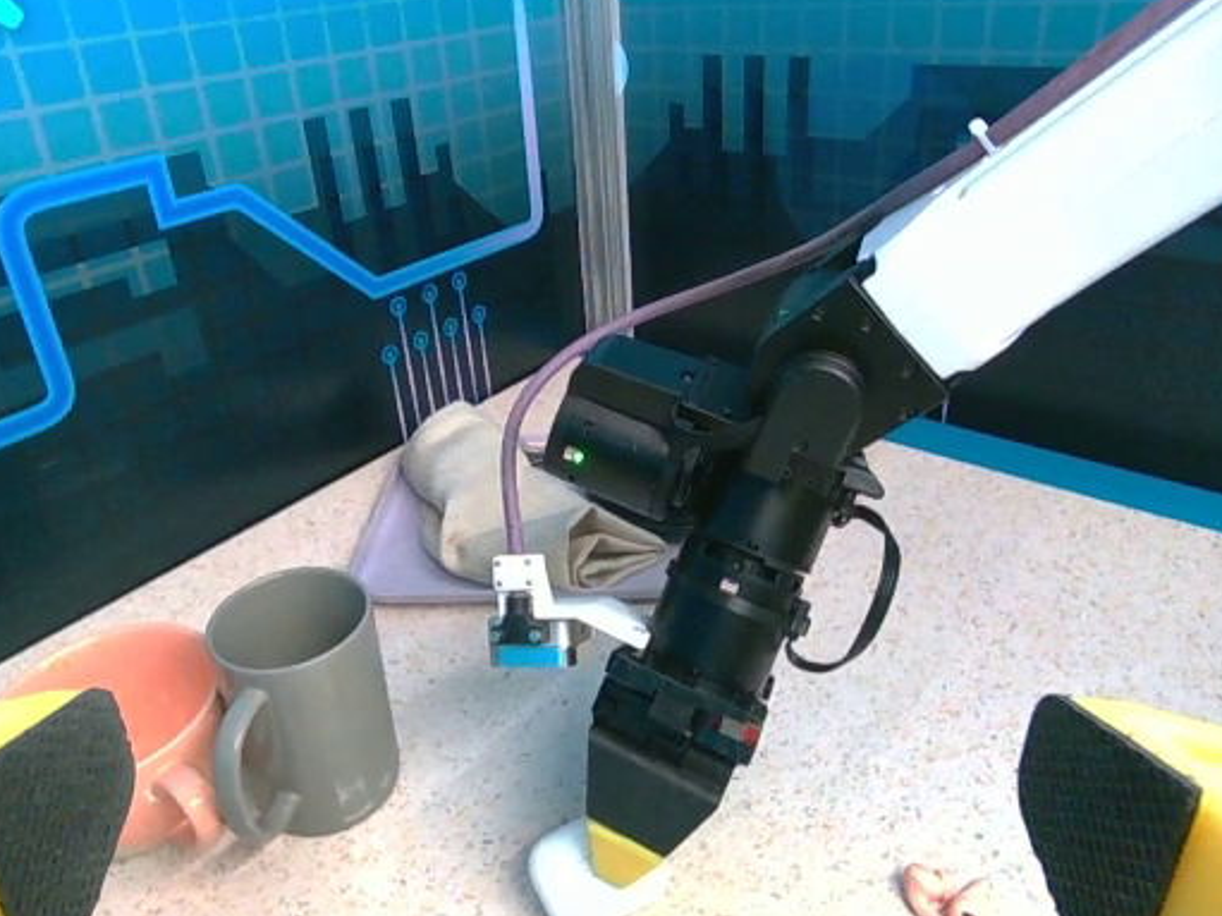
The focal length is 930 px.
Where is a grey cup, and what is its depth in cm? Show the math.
Pixel: (307, 728)
Edges: (280, 573), (316, 836)
Apparent span = √((316 - 280)² + (836 - 573)²) = 265 px
Actual span ≈ 13.4 cm
Depth = focal length × actual span / apparent span = 930 × 13.4 / 265 = 47.0 cm
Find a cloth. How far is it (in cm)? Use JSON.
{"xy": [450, 462], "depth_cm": 72.6}
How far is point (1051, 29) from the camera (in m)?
0.65
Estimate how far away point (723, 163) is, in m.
0.87
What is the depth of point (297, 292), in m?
0.74
